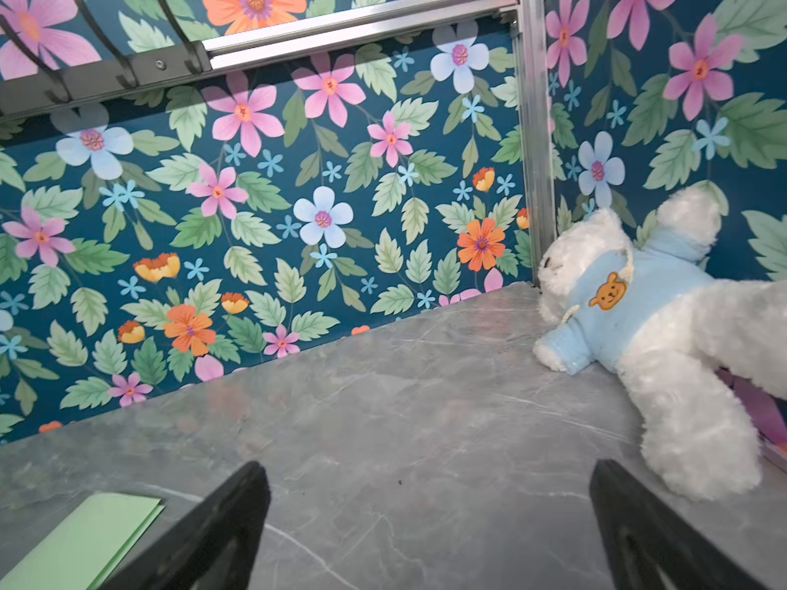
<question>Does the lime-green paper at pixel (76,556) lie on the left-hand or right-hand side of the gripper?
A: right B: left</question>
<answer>B</answer>
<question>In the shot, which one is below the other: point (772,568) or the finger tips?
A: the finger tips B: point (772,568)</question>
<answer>B</answer>
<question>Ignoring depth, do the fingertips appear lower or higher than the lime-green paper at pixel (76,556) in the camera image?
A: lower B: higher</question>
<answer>B</answer>
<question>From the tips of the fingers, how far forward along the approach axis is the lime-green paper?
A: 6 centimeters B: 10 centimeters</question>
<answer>B</answer>
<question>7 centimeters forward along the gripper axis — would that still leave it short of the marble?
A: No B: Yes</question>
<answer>B</answer>
